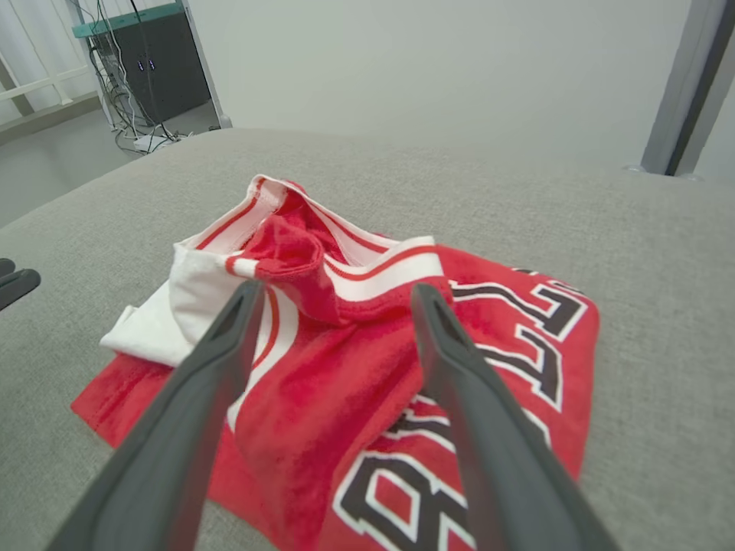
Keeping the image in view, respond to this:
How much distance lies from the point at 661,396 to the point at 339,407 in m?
0.13

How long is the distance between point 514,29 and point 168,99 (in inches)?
66.68

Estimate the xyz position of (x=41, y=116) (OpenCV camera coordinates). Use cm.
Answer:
(-163.0, -79.8, 172.0)

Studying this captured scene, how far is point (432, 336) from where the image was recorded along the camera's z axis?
0.09 metres

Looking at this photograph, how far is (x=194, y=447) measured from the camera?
63 millimetres

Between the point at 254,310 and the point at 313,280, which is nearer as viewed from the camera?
the point at 254,310

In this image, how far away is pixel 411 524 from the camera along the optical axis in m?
0.10

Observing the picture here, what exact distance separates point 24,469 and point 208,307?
0.12m

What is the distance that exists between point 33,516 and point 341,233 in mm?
189

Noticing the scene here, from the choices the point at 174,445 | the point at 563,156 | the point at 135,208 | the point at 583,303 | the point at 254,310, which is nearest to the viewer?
the point at 174,445

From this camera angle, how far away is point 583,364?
14.0 cm

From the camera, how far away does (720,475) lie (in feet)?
0.43

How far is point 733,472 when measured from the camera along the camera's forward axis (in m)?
0.13

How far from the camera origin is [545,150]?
0.62 m

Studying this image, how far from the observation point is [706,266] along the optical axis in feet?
0.70

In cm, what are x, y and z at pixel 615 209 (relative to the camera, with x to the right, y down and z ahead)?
(17.2, -4.6, 27.0)

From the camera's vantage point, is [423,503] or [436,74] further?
[436,74]

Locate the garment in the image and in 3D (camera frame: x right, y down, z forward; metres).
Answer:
(543, 322), at (0.068, 0.018, 0.151)
